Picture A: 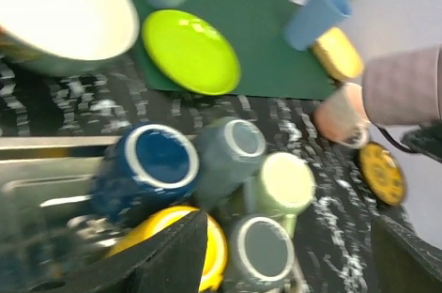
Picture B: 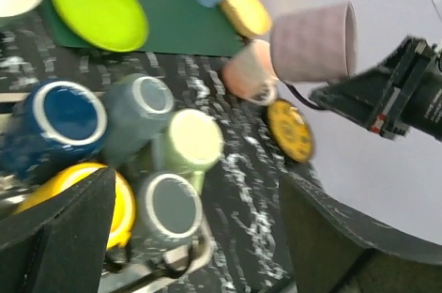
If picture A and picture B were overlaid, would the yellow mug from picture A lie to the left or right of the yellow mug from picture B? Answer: Right
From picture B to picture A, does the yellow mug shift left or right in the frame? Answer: Right
